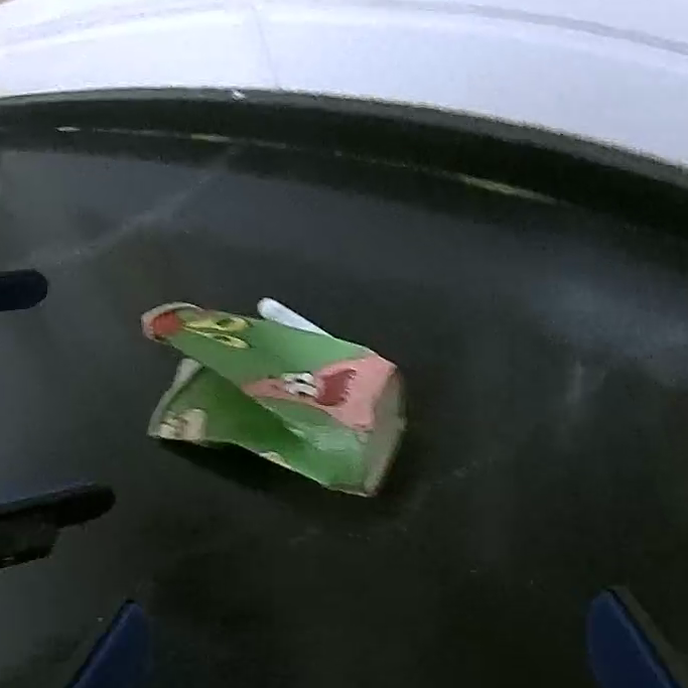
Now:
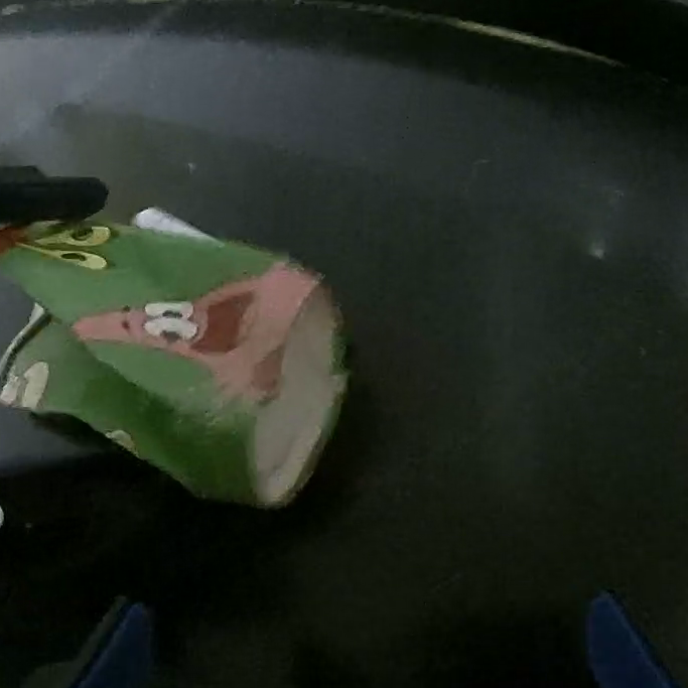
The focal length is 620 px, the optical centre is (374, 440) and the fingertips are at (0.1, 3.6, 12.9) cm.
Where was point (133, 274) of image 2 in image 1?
[268, 353]
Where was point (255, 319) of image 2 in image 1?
[355, 386]
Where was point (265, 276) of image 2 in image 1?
[360, 360]
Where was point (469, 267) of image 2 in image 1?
[484, 350]
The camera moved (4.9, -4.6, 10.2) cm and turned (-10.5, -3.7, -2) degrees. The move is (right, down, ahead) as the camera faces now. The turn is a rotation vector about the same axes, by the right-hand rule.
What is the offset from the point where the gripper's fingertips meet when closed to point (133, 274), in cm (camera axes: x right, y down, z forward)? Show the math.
Match in image 1: (268, 353)
Lens distortion: too large to triangulate
Depth ≈ 15.8 cm
Right of the camera ≈ -6.7 cm
Down from the camera ≈ -4.6 cm
From the fingertips = (right, down, depth) - fingertips = (-6.7, -4.6, 15.8) - (0.1, 3.6, 12.9) = (-6.8, -8.2, 2.9) cm
Between the fingers? no
